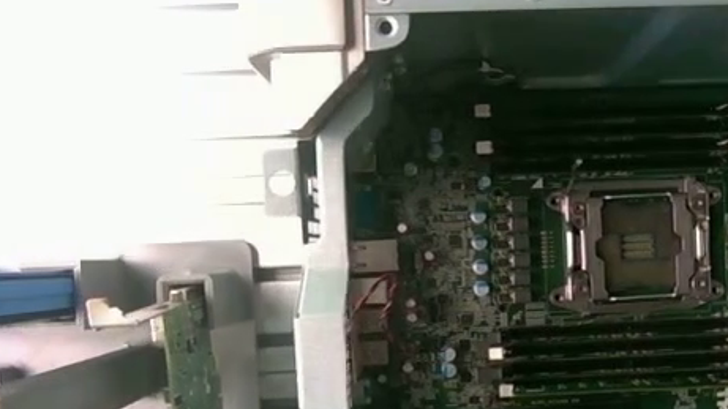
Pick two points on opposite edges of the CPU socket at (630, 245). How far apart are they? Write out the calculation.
Actual size ≈ 8.3 cm
Edges: (565, 248), (708, 243)
Size in the image = √((708 − 565)² + (248 − 243)²) = 143 px
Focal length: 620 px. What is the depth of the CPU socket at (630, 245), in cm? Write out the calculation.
Distance from the camera = focal length × actual size ÷ size in the image = 620 × 8.3 ÷ 143 = 36.0 cm
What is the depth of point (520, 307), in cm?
36.1
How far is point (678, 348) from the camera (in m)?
0.362
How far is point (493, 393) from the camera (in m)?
0.362
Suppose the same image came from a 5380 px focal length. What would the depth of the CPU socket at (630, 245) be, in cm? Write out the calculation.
Distance from the camera = focal length × actual size ÷ size in the image = 5380 × 8.3 ÷ 143 = 312.3 cm
